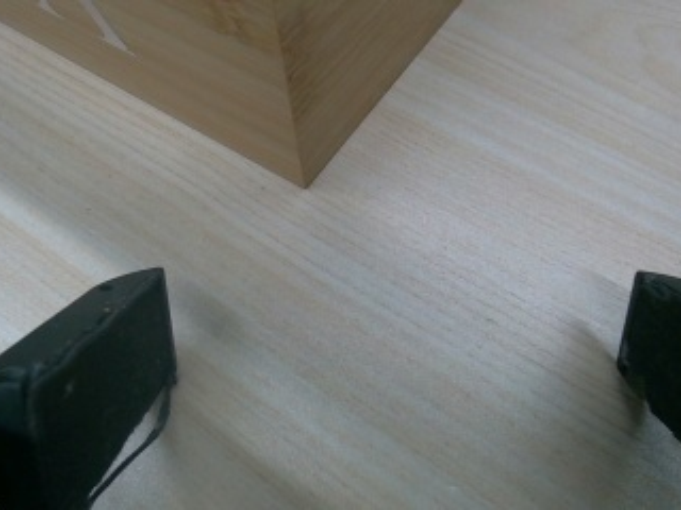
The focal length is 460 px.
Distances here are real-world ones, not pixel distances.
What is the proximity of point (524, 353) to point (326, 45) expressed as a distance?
7.4 cm

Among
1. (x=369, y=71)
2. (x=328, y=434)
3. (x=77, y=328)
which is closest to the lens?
(x=77, y=328)

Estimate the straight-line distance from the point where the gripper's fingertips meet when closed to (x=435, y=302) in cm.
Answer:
1.4

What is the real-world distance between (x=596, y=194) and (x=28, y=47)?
0.547 ft

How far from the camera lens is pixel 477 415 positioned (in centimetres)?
9.1

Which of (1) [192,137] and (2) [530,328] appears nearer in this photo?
(2) [530,328]

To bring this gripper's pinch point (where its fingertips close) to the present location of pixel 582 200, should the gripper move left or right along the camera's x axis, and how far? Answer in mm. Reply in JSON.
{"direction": "right", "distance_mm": 47}

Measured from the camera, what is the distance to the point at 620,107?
0.408 feet

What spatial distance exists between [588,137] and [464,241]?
0.05 meters

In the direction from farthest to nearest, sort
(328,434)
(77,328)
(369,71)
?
(369,71) → (328,434) → (77,328)

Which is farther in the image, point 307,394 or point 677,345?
point 307,394

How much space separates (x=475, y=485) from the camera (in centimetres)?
8.6

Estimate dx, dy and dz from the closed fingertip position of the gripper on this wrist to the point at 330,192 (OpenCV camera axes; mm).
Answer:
(-15, -22, 3)

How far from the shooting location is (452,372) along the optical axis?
95 millimetres

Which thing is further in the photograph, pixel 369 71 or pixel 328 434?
pixel 369 71

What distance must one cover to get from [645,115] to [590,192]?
0.107 ft

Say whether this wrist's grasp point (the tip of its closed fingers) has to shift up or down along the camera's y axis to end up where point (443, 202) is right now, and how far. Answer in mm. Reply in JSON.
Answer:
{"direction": "up", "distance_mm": 19}

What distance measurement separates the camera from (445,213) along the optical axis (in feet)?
0.37

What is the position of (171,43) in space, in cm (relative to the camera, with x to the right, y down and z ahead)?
(-3.5, -4.4, 9.7)

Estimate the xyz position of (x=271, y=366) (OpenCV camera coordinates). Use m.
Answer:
(-0.014, 0.023, 0.097)

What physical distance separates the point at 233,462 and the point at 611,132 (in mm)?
122

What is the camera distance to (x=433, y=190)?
11.4 centimetres

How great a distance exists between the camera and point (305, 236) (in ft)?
0.36

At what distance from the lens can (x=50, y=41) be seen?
134 millimetres

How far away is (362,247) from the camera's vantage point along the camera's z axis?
0.355 feet

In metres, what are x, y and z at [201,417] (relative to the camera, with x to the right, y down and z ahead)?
(-0.028, 0.033, 0.093)

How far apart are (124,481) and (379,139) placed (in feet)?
0.32
